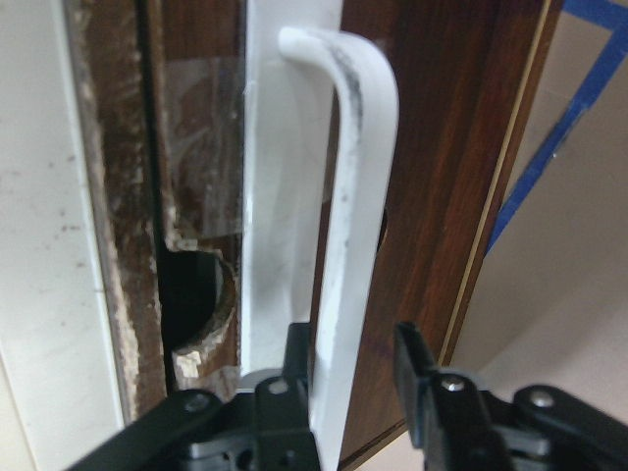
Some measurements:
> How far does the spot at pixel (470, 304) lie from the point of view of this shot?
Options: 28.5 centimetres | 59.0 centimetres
28.5 centimetres
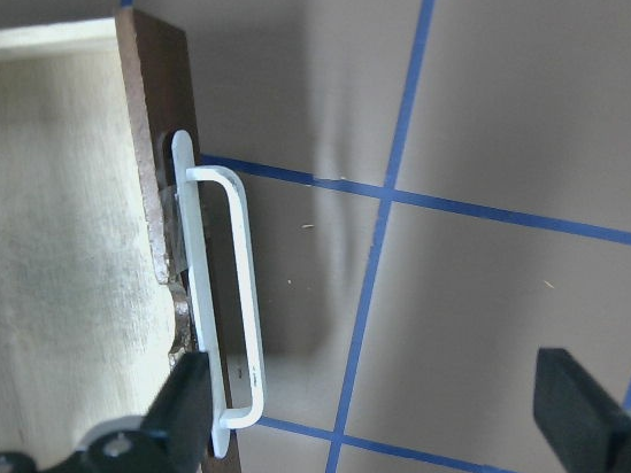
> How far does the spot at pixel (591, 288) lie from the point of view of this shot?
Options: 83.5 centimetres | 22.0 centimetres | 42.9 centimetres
42.9 centimetres
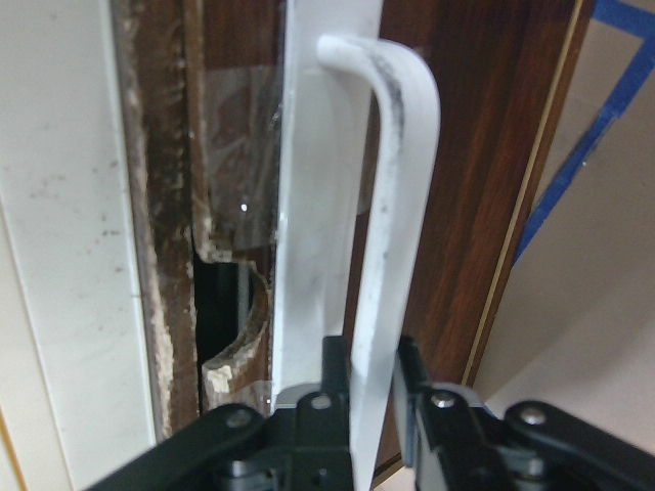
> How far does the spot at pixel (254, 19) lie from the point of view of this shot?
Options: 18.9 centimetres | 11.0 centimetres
11.0 centimetres
